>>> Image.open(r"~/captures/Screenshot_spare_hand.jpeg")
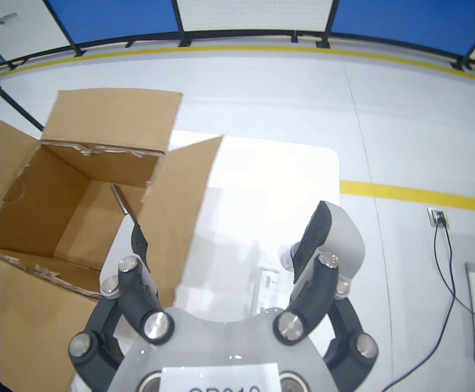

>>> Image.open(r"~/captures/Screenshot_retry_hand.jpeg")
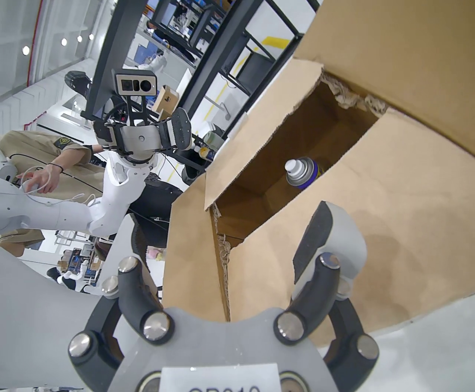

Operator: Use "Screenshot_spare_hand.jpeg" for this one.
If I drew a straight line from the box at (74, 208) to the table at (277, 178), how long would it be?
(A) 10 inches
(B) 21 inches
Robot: B
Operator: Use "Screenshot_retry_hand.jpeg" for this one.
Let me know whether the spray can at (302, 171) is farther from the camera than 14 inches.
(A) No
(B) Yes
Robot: A
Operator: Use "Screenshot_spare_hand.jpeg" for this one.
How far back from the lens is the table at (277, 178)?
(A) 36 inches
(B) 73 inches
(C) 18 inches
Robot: C
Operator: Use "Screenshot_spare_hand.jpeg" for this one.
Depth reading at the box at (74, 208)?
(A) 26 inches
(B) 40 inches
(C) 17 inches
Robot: C
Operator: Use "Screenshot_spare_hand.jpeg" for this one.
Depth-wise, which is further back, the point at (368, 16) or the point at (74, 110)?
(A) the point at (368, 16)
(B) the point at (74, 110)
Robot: A
